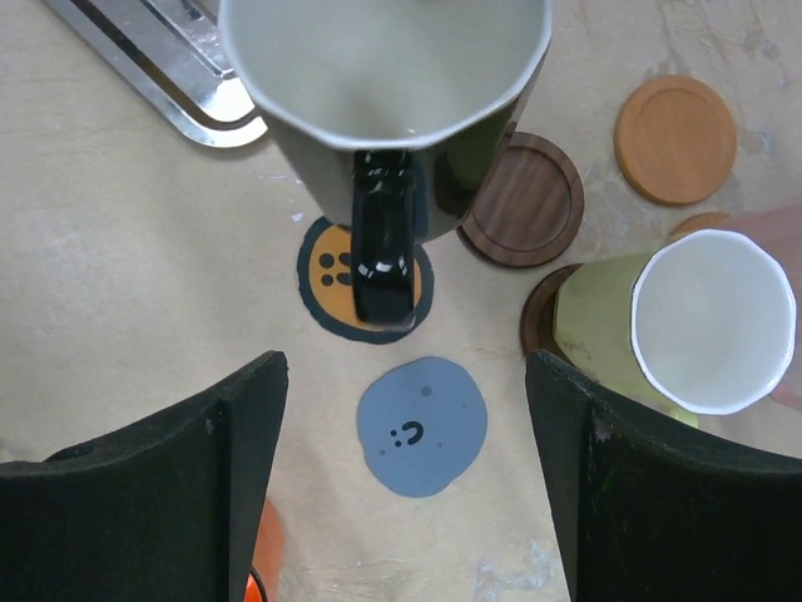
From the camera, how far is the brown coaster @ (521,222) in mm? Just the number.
323
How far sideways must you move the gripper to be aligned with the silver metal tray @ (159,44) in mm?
153 to the left
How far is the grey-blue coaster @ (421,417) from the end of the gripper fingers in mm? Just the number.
177
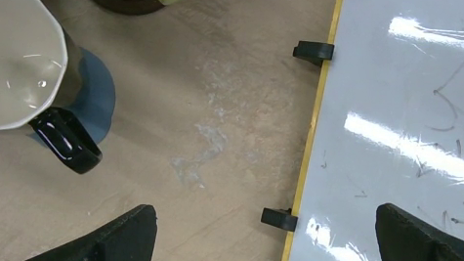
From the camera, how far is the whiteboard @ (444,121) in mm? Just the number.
298
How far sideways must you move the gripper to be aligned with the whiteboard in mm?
139 to the right
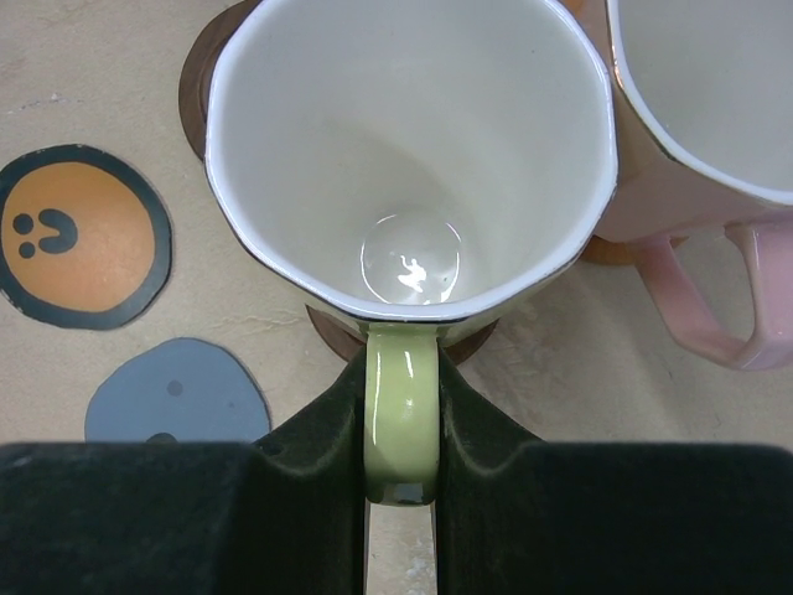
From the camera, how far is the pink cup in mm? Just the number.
154
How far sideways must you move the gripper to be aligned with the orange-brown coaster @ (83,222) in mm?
147 to the left
